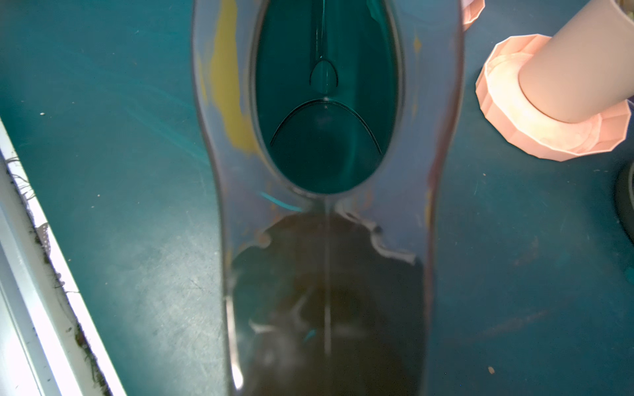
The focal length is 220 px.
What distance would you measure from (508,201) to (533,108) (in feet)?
0.35

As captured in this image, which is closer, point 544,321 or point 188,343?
point 188,343

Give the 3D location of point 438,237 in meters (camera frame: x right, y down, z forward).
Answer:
(0.109, 0.041, 0.200)

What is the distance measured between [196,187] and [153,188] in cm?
3.7

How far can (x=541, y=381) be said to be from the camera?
6.66 inches

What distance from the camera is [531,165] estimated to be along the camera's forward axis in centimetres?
23.2

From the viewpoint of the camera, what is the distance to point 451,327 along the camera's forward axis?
0.18 m

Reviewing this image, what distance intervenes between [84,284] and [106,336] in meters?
0.04

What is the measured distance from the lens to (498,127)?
23.8 centimetres

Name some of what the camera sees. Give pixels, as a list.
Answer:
- watering can (326,103)

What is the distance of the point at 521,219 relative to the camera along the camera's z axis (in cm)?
21.2

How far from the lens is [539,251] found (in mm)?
202

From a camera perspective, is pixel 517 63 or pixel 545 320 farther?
pixel 517 63

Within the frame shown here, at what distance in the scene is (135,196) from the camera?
19.1 cm

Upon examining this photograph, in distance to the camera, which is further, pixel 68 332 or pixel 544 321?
pixel 544 321

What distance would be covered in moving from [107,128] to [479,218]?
35.9 cm

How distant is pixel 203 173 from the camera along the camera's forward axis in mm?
202

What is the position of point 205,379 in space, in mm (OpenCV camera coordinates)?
(-77, 124, 155)
